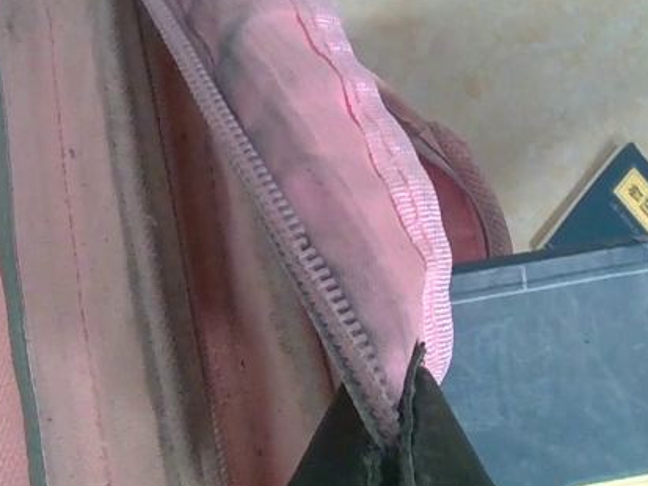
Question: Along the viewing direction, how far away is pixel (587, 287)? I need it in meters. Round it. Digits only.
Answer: 0.20

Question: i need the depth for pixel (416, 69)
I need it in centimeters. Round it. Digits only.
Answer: 43

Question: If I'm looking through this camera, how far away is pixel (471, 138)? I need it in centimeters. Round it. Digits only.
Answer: 44

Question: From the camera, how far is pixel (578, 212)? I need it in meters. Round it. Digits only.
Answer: 0.45

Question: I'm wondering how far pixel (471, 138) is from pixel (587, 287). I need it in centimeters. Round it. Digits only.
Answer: 26

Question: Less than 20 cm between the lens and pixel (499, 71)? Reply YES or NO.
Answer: NO

